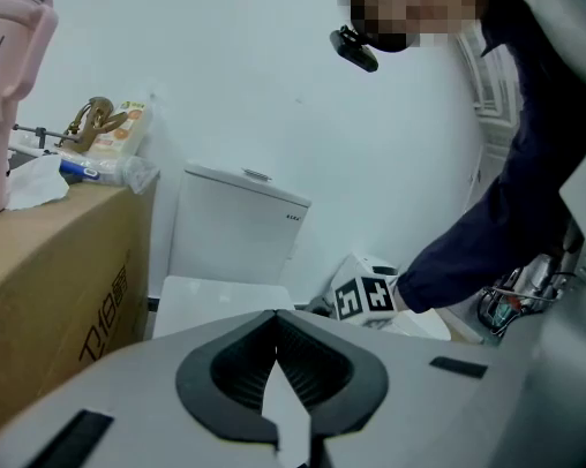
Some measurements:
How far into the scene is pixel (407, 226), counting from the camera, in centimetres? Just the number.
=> 118.2
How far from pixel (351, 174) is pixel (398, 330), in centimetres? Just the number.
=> 71.8
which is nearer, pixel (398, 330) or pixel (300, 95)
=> pixel (300, 95)
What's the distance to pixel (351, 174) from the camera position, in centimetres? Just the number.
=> 77.8
